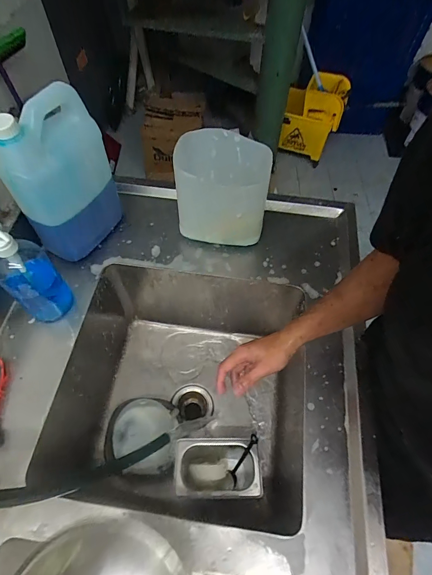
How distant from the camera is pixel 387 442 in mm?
581

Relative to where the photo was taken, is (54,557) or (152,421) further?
(152,421)

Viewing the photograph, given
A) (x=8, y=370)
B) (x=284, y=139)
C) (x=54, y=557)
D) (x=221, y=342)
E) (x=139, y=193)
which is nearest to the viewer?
(x=54, y=557)

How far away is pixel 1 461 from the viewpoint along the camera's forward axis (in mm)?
571

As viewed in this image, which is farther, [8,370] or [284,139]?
[284,139]

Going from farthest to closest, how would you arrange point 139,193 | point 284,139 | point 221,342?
point 284,139
point 221,342
point 139,193

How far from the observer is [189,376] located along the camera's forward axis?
96.5 cm

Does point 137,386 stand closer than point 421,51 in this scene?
Yes

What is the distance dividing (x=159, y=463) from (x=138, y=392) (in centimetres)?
19.2

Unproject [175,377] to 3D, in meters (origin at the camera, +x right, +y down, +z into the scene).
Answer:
(-0.113, 0.254, 0.960)

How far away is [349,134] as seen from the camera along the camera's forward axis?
2348mm

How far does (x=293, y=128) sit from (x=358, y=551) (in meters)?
2.103

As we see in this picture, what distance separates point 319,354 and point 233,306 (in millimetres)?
283

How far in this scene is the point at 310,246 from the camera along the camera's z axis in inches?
32.40

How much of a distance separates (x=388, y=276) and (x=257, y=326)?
1.613 feet

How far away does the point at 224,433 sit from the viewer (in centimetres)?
88.7

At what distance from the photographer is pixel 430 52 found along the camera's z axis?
85.74 inches

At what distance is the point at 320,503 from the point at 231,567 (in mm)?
168

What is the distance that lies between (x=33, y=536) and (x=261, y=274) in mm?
616

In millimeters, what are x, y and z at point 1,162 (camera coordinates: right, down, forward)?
(-362, -211, 578)

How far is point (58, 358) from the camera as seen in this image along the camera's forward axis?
689 millimetres

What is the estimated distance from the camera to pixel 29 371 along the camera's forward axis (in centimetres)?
66.1

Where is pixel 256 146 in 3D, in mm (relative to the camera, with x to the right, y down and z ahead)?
(83, -290, 702)
